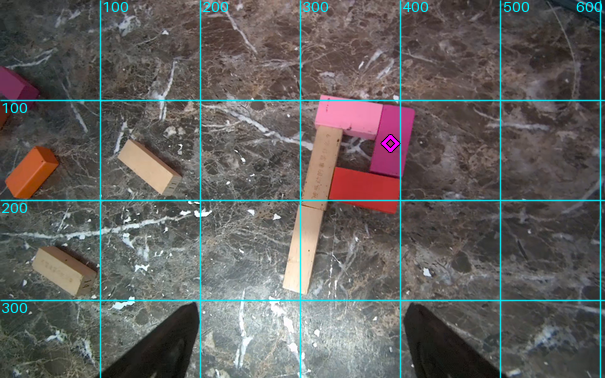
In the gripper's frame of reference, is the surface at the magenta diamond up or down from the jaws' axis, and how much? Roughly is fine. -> 4 centimeters up.
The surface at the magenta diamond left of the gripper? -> No.
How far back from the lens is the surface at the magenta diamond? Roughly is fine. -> 19 centimeters.
